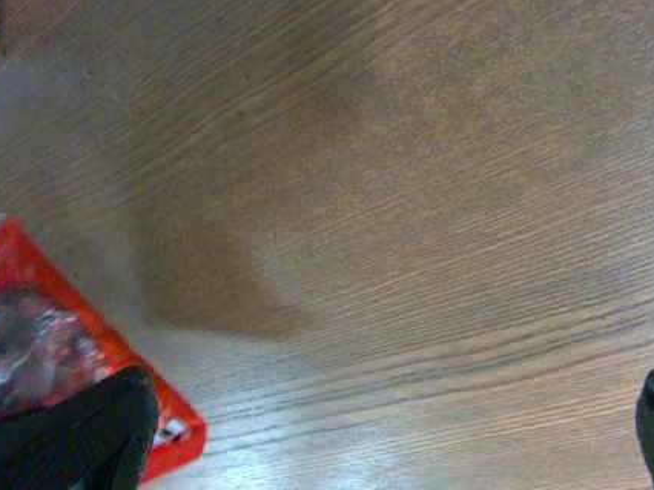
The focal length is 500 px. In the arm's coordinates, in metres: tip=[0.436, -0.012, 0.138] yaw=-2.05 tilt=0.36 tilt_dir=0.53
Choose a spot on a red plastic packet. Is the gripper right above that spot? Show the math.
Red plastic packet: pixel (11, 343)
Spot straight below the gripper: (490, 217)
Error right in the image ≈ -0.219 m
Error up in the image ≈ -0.066 m
Image right, in the arm's axes = (cos(yaw), sin(yaw)) = (cos(-2.05), sin(-2.05)) = (-0.461, -0.887)
Image up, in the arm's axes = (-sin(yaw), cos(yaw)) = (0.887, -0.461)
Move = error right × image right + error up × image up = -0.219 × (-0.461, -0.887) + (-0.066) × (0.887, -0.461) = (0.042, 0.225) m
Target = tip + move = (0.436, -0.012) + (0.042, 0.225) = (0.478, 0.213) m
Length of the move = √(0.042² + 0.225²) = 0.229 m
Lined up (within 0.02 m)? 0.229 ≥ 0.02, so no
